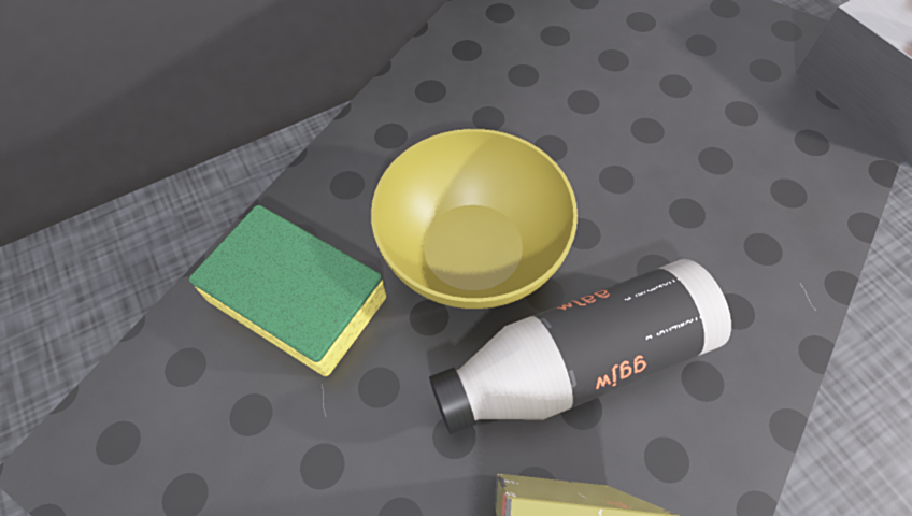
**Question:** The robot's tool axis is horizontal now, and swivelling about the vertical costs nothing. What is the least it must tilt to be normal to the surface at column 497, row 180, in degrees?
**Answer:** 39 degrees.

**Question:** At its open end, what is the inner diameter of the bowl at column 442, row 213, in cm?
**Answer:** 10.8 centimeters.

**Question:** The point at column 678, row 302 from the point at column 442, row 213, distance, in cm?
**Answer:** 15.1 centimeters.

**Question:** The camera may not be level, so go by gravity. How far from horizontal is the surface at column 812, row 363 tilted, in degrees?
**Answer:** 0 degrees.

